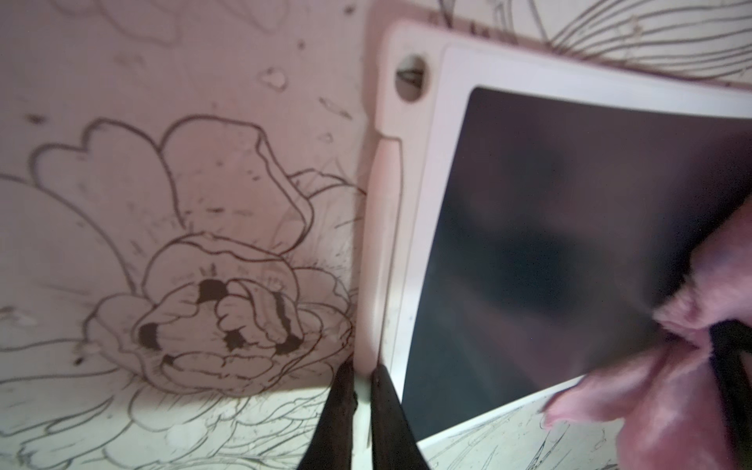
* **fingertips to the pink cloth near x=659, y=390 along approach axis (cm):** 3
* **the tablet near x=575, y=169 offset from gripper (L/R) (cm; count right as positive):** 6
* **alignment offset from the gripper's centerline to the pink cloth near x=659, y=390 (cm; count right and up as positive):** [17, -6]
* **fingertip-to-white stylus near x=385, y=180 distance (cm):** 7
* **Camera frame vertical offset sign from the gripper's centerline for the tablet near x=575, y=169:** up
